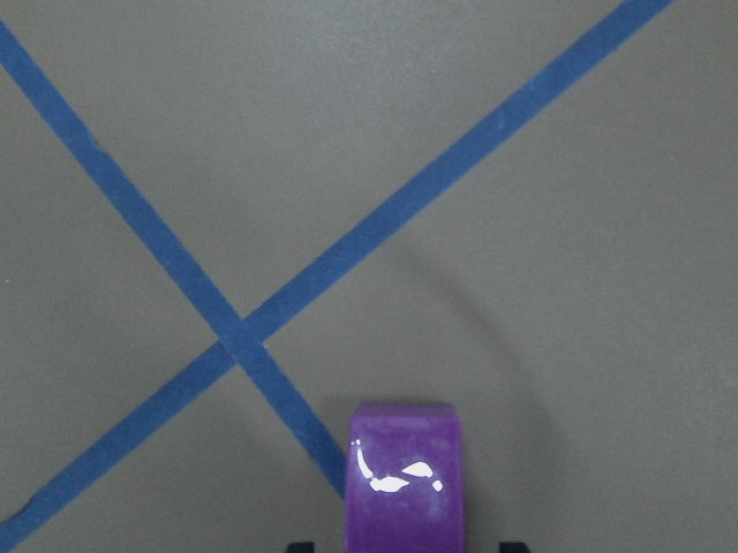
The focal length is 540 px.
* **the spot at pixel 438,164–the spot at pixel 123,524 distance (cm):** 15.6
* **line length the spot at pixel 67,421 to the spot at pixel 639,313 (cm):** 18.8
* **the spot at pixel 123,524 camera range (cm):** 17.6
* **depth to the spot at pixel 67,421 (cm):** 18.0
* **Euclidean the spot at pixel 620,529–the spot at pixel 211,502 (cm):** 12.7
